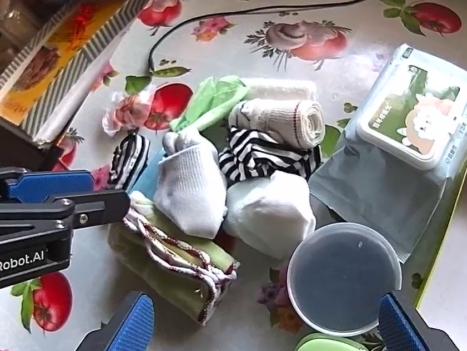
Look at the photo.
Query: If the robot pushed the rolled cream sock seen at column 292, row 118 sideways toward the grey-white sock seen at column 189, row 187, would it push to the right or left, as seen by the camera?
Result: Left.
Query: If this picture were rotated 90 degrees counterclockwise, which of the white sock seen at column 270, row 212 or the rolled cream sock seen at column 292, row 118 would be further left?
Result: The rolled cream sock.
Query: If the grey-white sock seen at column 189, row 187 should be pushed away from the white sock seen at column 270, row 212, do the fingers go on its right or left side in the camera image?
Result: Right.
